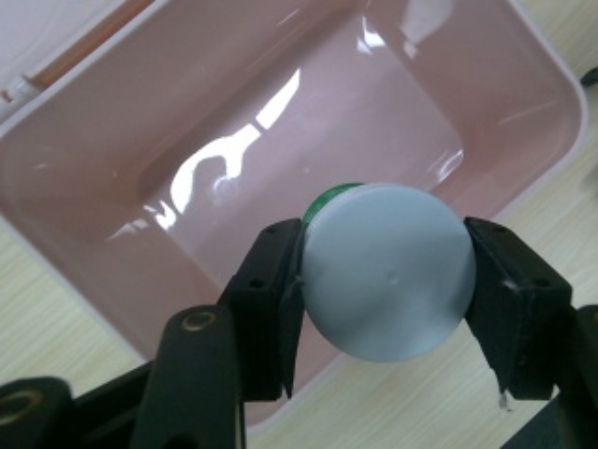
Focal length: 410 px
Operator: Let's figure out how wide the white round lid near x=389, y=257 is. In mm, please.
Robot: ~39 millimetres.
